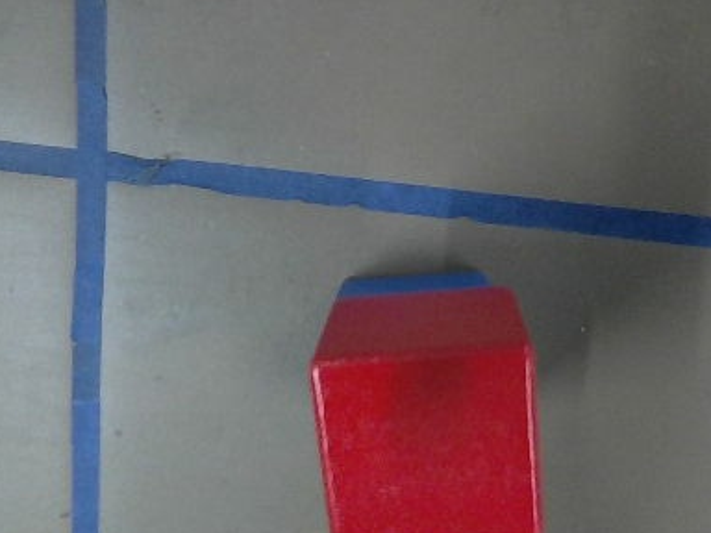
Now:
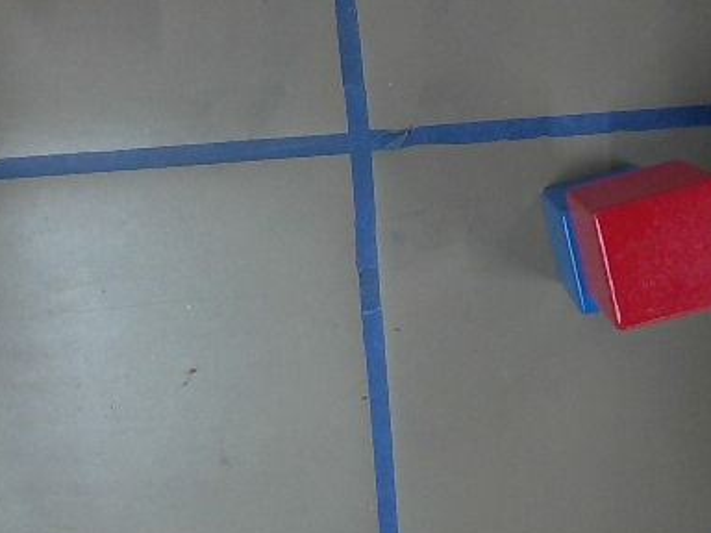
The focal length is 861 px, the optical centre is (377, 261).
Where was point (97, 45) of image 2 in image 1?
out of view
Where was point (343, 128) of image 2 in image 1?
[69, 141]
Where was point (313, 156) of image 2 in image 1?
[24, 173]
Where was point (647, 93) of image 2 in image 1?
[509, 172]
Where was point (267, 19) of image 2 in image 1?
out of view
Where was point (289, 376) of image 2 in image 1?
out of view
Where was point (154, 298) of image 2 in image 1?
out of view
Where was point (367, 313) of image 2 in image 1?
[79, 403]
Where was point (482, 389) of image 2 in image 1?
out of view
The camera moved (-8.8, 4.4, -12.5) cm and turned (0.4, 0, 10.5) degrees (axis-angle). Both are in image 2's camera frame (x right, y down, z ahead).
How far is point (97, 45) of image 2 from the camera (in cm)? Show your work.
Match in image 1: out of view, so can't triangulate
Depth ≈ 39.4 cm
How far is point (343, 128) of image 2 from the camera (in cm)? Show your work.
Match in image 1: (69, 141)
Lens distortion: small
Without the rotation = (69, 141) rotated by (-0.4, 0, -10.5) degrees = (53, 205)
Parallax in x = 53 − 343 = -290 px
Pixels from centre = 53 − 377 = -324 px
Depth = (focal length × move right − pixels from centre × move ahead) / parallax = (861 × (-8.8) − (-324) × (-12.5)) / (-290) = (-7576.8 − 4050) / (-290) = -11626.8 / (-290) = 40.1 cm
